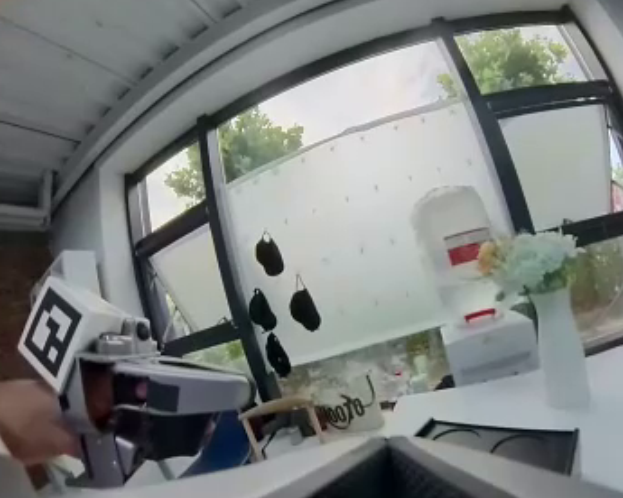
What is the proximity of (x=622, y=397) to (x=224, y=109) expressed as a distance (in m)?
2.520

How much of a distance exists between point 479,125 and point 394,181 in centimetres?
56.8

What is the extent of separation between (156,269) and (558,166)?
3000 millimetres

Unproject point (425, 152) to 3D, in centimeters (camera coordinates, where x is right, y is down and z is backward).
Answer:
(62.0, -57.5, -145.3)

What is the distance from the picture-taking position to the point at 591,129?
110.5 centimetres

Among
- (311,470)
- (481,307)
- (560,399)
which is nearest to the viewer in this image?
(311,470)

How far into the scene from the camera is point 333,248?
63.91 inches

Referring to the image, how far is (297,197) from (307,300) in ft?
2.101

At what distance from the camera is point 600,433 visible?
20.4 cm

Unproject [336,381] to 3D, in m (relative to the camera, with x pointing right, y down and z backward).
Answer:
(0.129, 0.809, -1.539)

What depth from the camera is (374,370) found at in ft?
4.869

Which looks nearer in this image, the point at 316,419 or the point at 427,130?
the point at 316,419

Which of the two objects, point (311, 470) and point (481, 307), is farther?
point (481, 307)

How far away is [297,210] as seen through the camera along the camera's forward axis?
5.710 ft

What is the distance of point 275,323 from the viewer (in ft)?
5.712

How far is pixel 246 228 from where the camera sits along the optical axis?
73.88 inches

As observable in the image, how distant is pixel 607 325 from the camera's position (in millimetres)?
1038

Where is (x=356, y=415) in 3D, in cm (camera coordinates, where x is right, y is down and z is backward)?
(19.9, 85.3, -121.5)

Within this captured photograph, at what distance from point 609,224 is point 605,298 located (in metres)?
0.514

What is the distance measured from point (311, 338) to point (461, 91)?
174.1 centimetres

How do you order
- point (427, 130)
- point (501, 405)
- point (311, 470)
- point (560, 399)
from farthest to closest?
point (427, 130) > point (501, 405) > point (560, 399) > point (311, 470)

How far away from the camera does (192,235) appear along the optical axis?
2079mm

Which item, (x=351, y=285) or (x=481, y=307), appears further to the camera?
(x=351, y=285)
